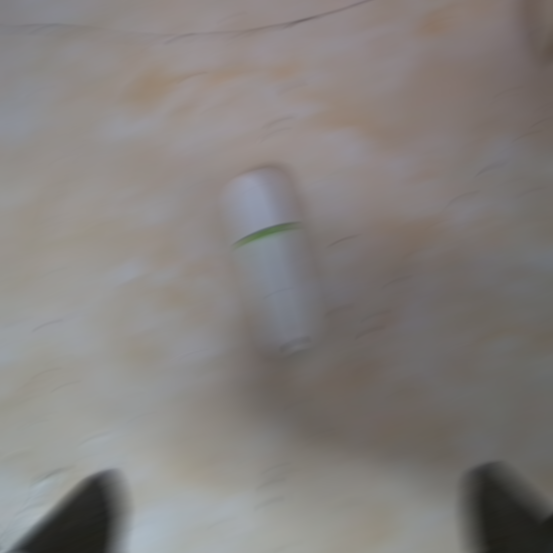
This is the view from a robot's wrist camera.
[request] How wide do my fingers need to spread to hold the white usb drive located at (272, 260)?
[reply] 0.7 in
